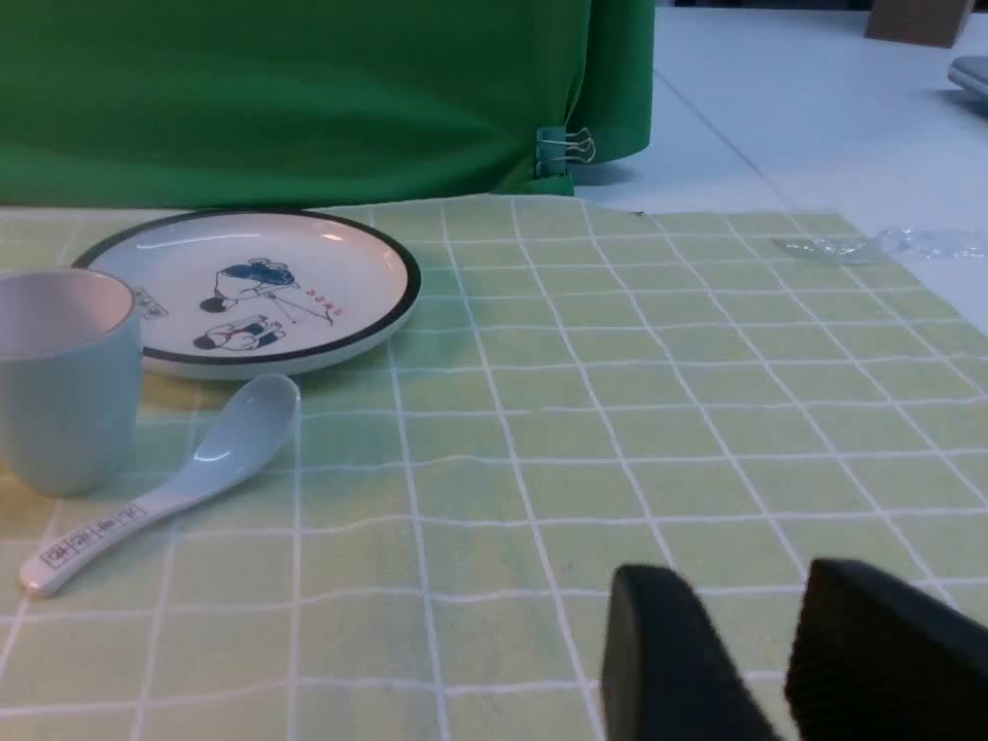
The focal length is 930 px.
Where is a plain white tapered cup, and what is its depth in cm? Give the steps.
Position in the image: (37, 330)
Edge pixels: (27, 272), (67, 495)
Apparent size = √((67 - 27)² + (495 - 272)²) = 227 px
True size ≈ 9.2 cm
Depth = focal length · true size / apparent size = 930 · 9.2 / 227 = 37.7 cm
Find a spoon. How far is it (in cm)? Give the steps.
Position in the image: (239, 449)
Edge pixels: (39, 597), (298, 390)
Apparent size = √((298 - 39)² + (597 - 390)²) = 332 px
True size ≈ 13.4 cm
Depth = focal length · true size / apparent size = 930 · 13.4 / 332 = 37.5 cm
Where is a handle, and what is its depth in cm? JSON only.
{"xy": [65, 554], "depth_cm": 34.3}
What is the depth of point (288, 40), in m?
0.583
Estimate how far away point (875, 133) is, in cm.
71.9
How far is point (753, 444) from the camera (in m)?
0.407
